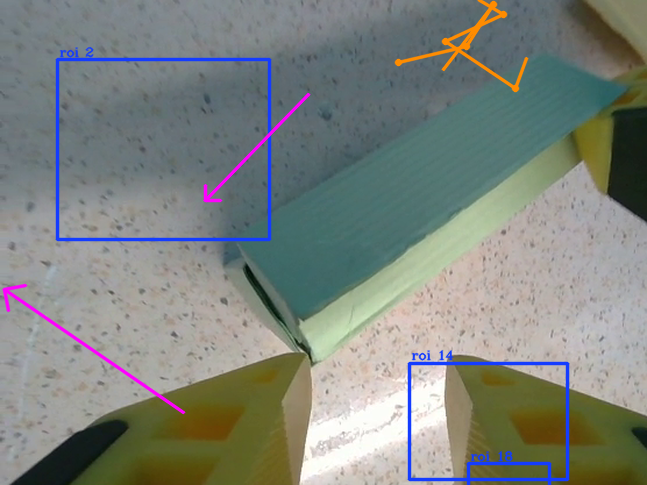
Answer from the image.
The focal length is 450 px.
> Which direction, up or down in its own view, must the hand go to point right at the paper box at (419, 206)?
It has to go up to point at the paper box at (419, 206).
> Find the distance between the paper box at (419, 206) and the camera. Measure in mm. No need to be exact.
Roughly 140 mm.
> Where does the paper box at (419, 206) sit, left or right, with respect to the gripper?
Easy: right.
